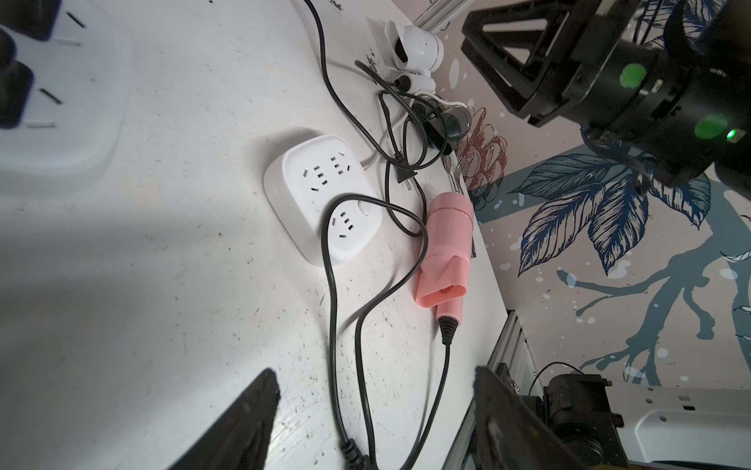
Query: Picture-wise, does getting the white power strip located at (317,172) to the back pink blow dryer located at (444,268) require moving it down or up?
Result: down
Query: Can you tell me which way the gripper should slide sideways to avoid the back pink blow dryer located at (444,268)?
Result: left
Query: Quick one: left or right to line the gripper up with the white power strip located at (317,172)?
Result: left
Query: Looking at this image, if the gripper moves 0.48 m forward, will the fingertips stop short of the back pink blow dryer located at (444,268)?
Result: no
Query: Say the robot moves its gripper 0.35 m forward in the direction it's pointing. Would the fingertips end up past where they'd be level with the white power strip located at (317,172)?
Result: yes
